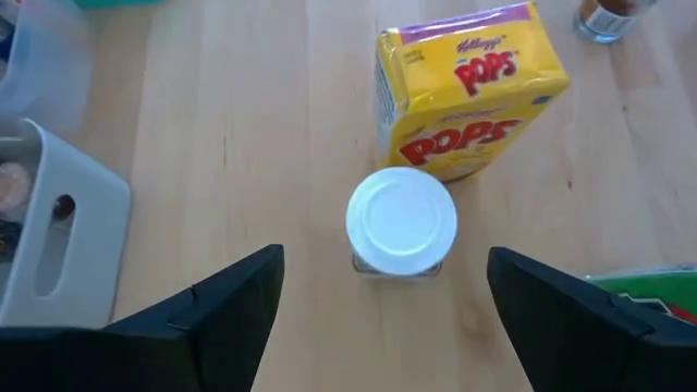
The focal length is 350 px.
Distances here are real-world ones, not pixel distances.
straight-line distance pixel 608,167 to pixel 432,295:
6 inches
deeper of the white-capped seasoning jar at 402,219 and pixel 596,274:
pixel 596,274
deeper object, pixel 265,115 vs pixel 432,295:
pixel 265,115
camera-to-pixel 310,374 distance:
9 inches
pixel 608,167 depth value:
10 inches
